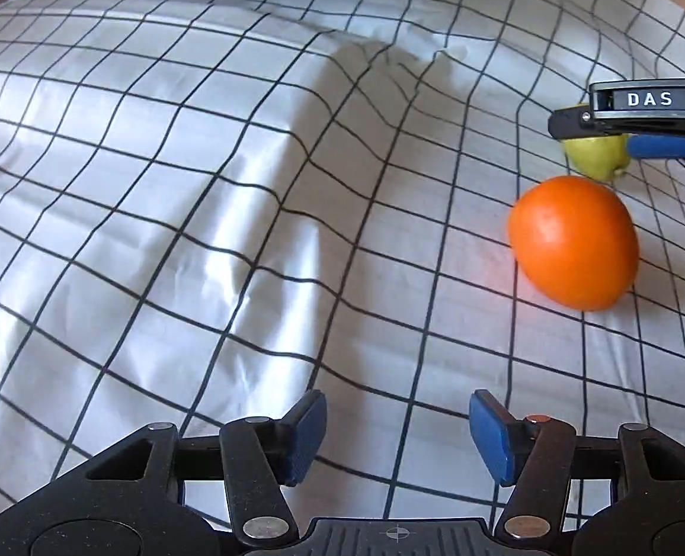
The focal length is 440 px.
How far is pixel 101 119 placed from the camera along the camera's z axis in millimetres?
246

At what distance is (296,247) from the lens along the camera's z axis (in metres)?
0.222

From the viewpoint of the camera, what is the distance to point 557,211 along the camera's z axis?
0.662 ft

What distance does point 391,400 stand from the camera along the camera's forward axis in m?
0.193

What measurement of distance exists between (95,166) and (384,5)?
0.972 feet

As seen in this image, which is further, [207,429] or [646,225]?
[646,225]

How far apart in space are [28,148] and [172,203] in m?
0.144

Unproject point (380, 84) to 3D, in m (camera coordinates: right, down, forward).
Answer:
(0.025, -0.142, 0.304)

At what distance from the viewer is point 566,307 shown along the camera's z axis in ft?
0.786

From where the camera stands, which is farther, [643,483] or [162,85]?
[162,85]

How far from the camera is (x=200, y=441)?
93 mm

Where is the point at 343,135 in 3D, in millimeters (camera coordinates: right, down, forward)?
(0, -91, 272)

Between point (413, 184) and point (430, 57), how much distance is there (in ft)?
0.521

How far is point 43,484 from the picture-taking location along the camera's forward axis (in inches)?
5.65

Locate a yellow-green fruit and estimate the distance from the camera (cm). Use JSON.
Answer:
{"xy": [597, 155], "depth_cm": 29.2}

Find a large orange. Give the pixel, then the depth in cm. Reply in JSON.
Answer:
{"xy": [574, 241], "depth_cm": 19.7}

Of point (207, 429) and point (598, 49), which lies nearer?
point (207, 429)

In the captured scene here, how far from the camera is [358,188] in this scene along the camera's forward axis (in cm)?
26.5

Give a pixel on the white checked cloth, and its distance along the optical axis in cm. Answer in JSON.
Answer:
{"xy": [216, 167], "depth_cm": 23.4}

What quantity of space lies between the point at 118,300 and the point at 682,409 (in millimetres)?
325
